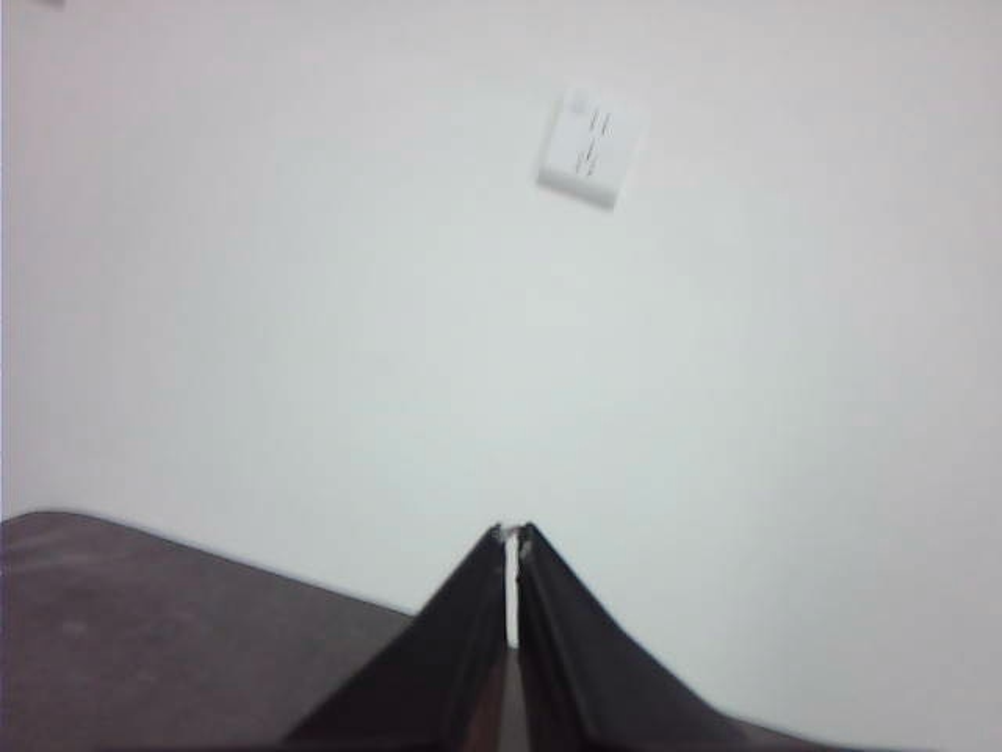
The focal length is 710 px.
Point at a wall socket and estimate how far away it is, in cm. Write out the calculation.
Position in the image: (594, 144)
Opposite edges: (573, 193), (609, 101)
Span in the image = sqrt((609 - 573)^2 + (193 - 101)^2) = 99 px
Actual span ≈ 9.5 cm
Depth = focal length * actual span / span in the image = 710 * 9.5 / 99 = 68.1 cm
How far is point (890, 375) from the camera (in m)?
0.76
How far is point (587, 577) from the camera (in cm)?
76.2
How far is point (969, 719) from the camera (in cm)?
79.0
